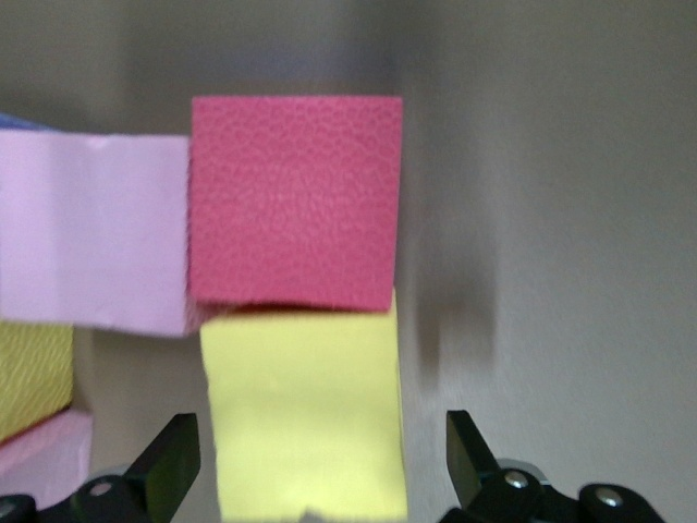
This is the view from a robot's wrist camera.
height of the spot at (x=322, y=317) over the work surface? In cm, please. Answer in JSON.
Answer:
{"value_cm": 6.0}
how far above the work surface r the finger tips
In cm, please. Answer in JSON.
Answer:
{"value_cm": 1.8}
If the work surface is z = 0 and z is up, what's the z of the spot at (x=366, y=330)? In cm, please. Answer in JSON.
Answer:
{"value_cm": 6.0}
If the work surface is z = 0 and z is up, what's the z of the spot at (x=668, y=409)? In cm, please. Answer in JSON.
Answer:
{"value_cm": 0.0}
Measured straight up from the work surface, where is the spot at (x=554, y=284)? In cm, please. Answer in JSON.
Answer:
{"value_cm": 0.0}
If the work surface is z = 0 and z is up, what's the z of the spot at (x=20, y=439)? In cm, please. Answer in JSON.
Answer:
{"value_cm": 2.7}
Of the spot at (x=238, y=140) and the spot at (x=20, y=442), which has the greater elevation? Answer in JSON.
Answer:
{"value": "spot at (x=238, y=140)"}
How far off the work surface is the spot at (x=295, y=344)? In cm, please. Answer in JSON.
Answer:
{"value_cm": 6.0}
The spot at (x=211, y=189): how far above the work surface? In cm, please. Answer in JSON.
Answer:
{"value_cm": 6.5}
